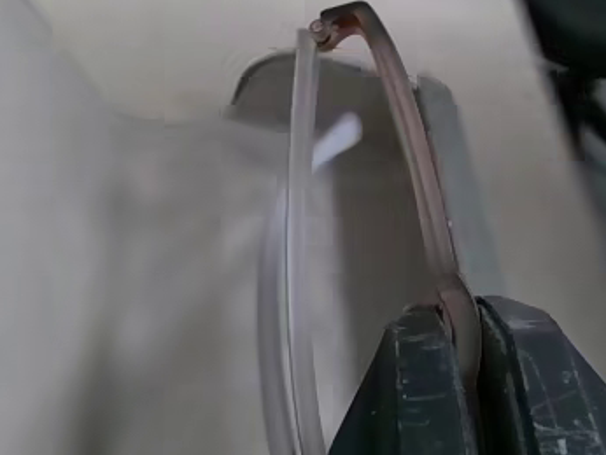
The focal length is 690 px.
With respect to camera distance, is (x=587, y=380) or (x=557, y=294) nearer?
(x=587, y=380)

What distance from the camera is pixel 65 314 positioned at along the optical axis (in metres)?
0.14

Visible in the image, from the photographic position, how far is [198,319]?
155 mm

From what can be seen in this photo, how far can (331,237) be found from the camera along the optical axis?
178mm

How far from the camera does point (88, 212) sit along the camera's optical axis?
161 millimetres

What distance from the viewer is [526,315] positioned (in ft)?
0.27

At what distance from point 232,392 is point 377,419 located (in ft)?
0.27

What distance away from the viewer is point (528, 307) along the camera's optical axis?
0.278 ft

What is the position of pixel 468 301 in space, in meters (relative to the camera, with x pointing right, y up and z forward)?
(0.021, -0.010, 0.088)

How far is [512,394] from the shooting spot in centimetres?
6.9

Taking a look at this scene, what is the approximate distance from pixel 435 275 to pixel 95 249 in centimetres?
9.0

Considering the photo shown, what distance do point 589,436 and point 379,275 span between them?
4.45 inches

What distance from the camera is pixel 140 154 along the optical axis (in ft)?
0.58

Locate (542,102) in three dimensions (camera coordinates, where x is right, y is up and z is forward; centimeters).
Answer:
(8.3, 4.4, 23.5)

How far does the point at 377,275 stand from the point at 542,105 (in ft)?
0.34

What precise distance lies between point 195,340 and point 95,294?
0.02m

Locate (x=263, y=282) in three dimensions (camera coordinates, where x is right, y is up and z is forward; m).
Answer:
(-0.009, -0.013, 0.164)

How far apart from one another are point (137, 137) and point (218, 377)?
66 millimetres

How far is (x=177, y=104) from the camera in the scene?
18.8 centimetres
